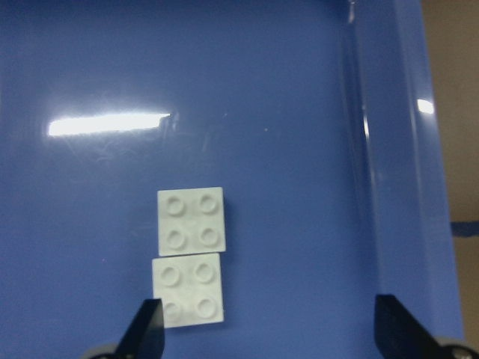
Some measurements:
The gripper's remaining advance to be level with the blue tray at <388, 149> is 39mm.
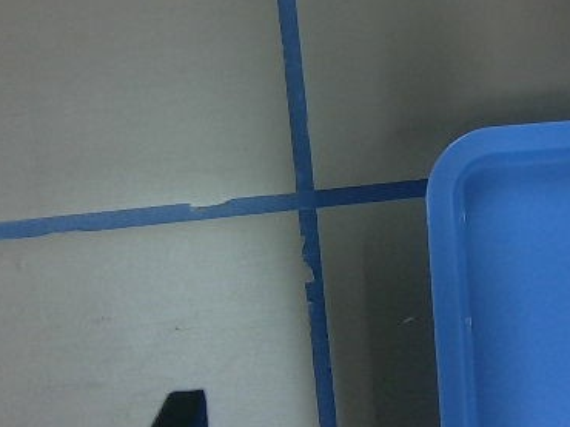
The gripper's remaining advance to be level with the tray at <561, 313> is 240mm.
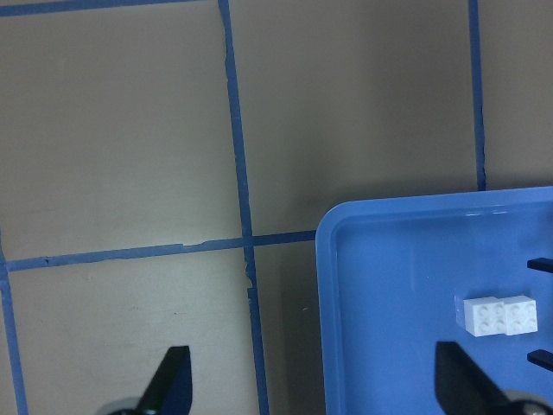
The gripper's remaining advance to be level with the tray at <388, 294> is 242mm.
